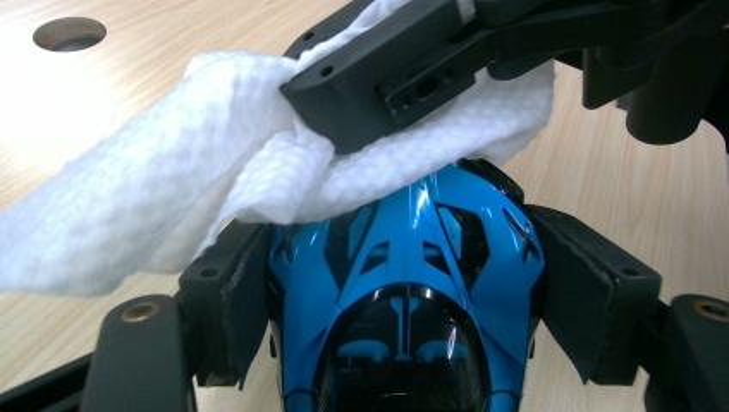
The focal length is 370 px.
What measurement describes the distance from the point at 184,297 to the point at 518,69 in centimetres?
8.0

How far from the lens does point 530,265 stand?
7.9 cm

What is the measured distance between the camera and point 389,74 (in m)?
0.08

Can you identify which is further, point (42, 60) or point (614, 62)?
point (42, 60)

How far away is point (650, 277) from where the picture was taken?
6.4 centimetres

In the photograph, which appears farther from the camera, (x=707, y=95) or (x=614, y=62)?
(x=707, y=95)

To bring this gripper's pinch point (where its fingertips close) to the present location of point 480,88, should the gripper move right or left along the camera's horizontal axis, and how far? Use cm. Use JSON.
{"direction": "right", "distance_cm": 1.7}

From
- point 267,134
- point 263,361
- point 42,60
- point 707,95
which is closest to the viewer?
point 267,134

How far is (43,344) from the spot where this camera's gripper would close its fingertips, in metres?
0.18

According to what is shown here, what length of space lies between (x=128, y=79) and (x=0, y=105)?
3.00 inches

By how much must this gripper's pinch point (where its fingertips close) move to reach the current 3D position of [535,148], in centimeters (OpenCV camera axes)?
(12.4, -5.3, 17.8)

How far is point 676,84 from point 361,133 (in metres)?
0.12

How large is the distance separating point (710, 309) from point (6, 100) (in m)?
0.36

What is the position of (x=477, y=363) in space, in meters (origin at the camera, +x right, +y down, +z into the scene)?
(0.023, 0.032, 0.076)

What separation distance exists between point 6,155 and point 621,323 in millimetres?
312

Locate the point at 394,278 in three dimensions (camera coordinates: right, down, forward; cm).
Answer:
(0.6, 1.5, 7.5)

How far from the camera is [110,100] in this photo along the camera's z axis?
261 mm

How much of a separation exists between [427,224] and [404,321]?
0.79 inches

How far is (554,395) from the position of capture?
18.7 cm

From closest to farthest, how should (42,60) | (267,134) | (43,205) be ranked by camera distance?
(43,205) → (267,134) → (42,60)

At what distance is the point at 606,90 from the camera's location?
0.315 ft

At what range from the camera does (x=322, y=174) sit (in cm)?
8.6

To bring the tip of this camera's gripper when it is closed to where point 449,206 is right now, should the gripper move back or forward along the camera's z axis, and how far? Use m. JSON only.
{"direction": "back", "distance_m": 0.036}

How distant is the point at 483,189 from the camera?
7.9 cm

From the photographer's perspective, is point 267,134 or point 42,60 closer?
point 267,134

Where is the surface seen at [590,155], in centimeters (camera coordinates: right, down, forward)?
(18.0, -4.1, 29.6)

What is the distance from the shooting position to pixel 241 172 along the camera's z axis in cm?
7.9
